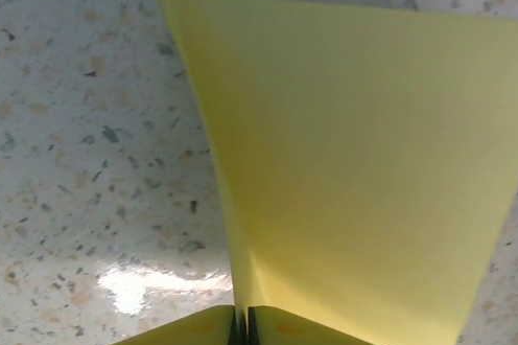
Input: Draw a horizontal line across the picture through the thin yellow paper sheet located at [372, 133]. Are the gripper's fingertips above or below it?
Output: Below
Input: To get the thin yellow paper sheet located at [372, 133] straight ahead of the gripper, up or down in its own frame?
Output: Up
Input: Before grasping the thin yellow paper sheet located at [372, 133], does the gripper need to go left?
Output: No
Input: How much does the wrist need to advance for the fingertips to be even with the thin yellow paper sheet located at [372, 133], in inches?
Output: 1.5 inches
